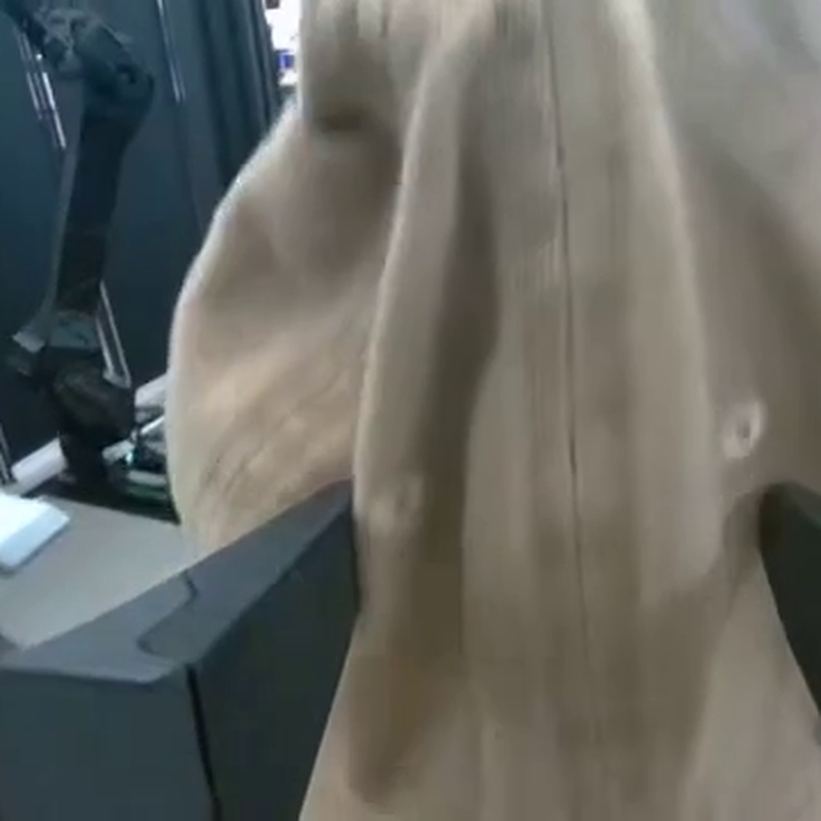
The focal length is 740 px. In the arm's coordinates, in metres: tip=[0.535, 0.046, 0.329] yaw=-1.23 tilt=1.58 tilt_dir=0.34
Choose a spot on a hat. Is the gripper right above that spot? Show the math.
Hat: at (564, 343)
Where the gripper would land: (566, 531)
Offset right in the picture ≈ -0.002 m
Offset up in the picture ≈ -0.003 m
Picture right, in the arm's axes = (cos(yaw), sin(yaw)) = (cos(-1.23), sin(-1.23)) = (0.334, -0.942)
Picture up, in the arm's axes = (-sin(yaw), cos(yaw)) = (0.942, 0.334)
Move = offset right × picture right + offset up × picture up = -0.002 × (0.334, -0.942) + (-0.003) × (0.942, 0.334) = (-0.003, 0.001) m
New position = tip + move = (0.535, 0.046) + (-0.003, 0.001) = (0.532, 0.047) m
Distance to move = √((-0.003)² + 0.001²) = 0.003 m
Lined up (within 0.02 m)? 0.003 < 0.02, so yes
